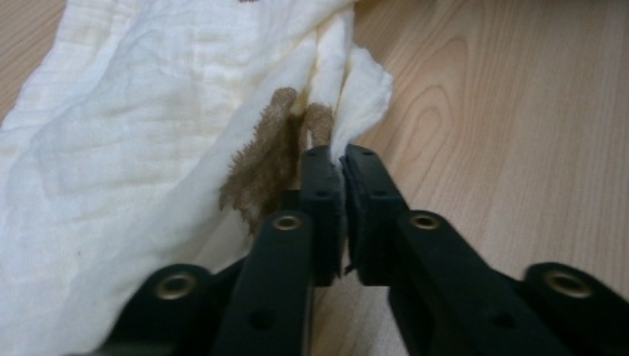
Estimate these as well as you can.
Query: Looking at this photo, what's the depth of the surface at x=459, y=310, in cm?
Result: 5.1 centimetres
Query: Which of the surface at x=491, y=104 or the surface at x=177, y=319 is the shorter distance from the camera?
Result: the surface at x=177, y=319
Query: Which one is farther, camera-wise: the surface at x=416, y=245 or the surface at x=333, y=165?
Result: the surface at x=333, y=165
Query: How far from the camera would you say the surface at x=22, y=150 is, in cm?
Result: 10.4 centimetres
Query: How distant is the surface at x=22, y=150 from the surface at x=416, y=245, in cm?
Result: 12.4 centimetres
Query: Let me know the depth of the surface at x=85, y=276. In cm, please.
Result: 8.9 centimetres
